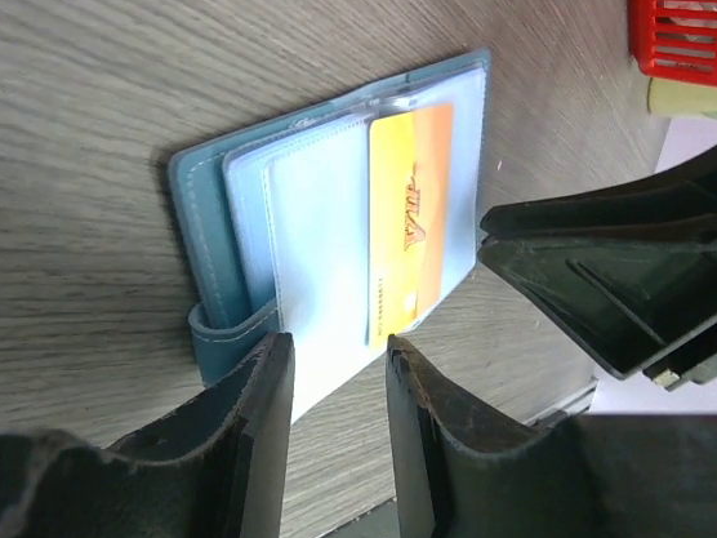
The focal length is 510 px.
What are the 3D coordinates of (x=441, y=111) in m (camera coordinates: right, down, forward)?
(0.031, -0.058, 0.191)

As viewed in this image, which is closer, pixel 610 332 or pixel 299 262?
pixel 299 262

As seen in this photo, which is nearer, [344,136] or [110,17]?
[110,17]

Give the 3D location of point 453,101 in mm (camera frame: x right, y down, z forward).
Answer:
(36, -64, 197)

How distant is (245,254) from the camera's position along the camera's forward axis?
136 mm

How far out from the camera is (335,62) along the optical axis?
158 mm

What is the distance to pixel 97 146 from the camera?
4.23 inches

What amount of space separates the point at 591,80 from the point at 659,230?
0.22m

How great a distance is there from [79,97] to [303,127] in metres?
0.06

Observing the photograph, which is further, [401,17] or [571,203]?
[571,203]

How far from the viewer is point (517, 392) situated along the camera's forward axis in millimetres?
422

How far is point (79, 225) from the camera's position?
10.8 centimetres

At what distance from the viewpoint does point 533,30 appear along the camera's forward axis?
0.875 ft

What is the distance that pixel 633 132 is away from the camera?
519mm

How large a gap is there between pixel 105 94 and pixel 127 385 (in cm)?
7.0

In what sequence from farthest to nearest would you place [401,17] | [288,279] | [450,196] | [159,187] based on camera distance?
[450,196] > [401,17] > [288,279] > [159,187]

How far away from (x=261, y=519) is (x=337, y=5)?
140 millimetres

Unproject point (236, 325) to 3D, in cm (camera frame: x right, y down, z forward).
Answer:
(-3.4, 1.6, 14.2)

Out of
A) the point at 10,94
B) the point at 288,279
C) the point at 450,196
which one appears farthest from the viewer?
the point at 450,196

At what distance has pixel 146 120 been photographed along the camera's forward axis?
115 mm

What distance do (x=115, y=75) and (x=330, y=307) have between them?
9.2 cm

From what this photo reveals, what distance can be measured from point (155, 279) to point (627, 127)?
0.49m

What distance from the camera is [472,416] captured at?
3.30 inches
